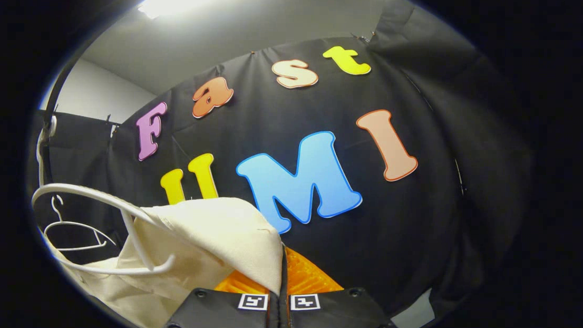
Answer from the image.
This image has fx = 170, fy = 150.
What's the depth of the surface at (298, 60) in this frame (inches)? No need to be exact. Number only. 28
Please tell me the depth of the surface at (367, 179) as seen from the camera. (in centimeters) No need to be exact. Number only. 54
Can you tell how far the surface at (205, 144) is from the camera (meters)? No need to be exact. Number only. 0.62
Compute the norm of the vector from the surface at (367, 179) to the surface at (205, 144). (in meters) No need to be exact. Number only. 0.63
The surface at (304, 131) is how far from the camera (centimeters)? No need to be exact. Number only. 59
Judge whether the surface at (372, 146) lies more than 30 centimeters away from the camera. Yes
